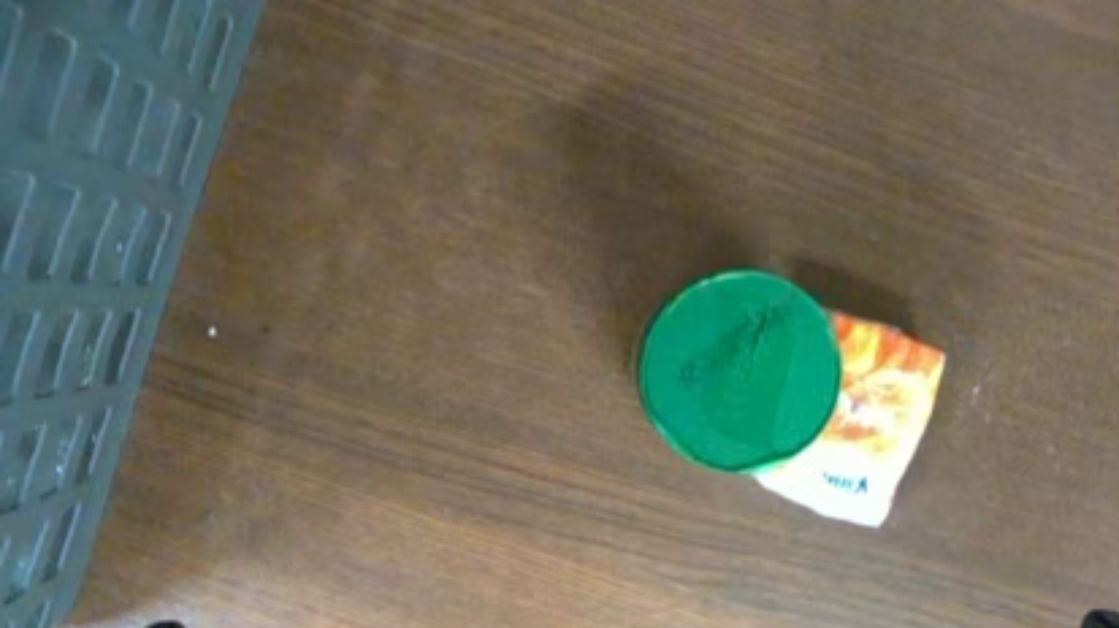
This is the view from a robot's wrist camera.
Edge to edge, the green-lidded jar spans 6 centimeters.
The distance between the lens and the green-lidded jar is 29 centimeters.
